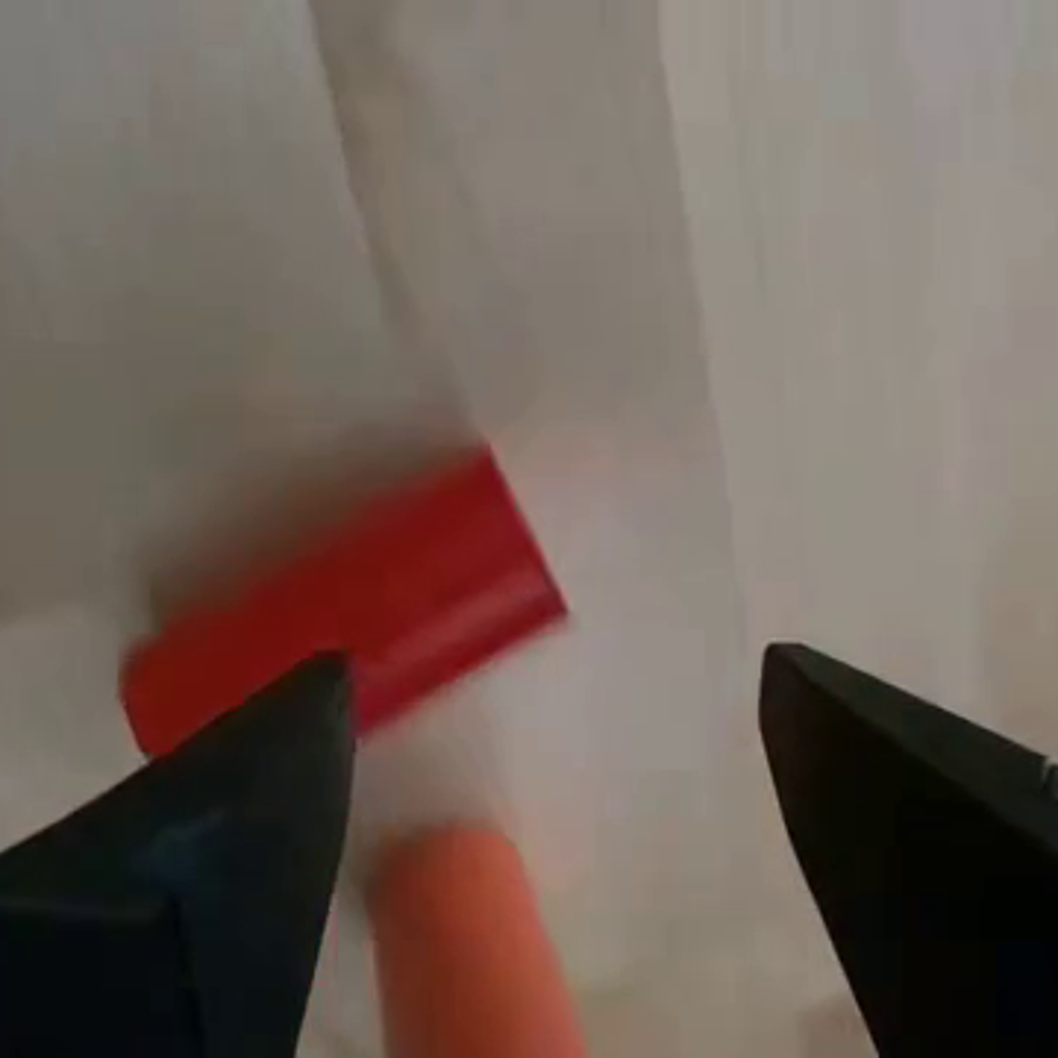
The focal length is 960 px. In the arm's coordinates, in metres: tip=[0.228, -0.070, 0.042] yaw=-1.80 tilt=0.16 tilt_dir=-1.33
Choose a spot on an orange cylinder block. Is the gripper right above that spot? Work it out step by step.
Orange cylinder block: pixel (474, 941)
Going straight down, the gripper lands at: (509, 612)
Offset right in the picture ≈ -0.003 m
Offset up in the picture ≈ -0.062 m
Picture right, in the arm's axes = (cos(yaw), sin(yaw)) = (cos(-1.80), sin(-1.80)) = (-0.227, -0.974)
Picture up, in the arm's axes = (-sin(yaw), cos(yaw)) = (0.974, -0.227)
Move = offset right × picture right + offset up × picture up = -0.003 × (-0.227, -0.974) + (-0.062) × (0.974, -0.227) = (-0.060, 0.017) m
New position = tip + move = (0.228, -0.070) + (-0.060, 0.017) = (0.168, -0.053) m
Distance to move = √((-0.060)² + 0.017²) = 0.062 m
Lined up (within 0.02 m)? 0.062 ≥ 0.02, so no
